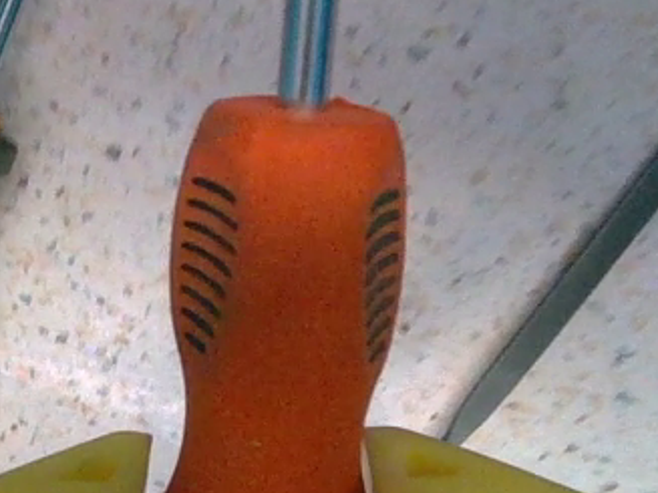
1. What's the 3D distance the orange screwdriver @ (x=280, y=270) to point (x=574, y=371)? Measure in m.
0.130 metres
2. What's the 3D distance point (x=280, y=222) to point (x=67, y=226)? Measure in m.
0.123 metres
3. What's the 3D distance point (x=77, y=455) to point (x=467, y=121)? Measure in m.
0.116 metres
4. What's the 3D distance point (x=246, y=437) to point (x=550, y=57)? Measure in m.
0.124 metres
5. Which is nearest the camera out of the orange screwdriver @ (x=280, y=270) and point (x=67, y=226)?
the orange screwdriver @ (x=280, y=270)
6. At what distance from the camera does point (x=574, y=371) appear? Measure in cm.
18.3 centimetres
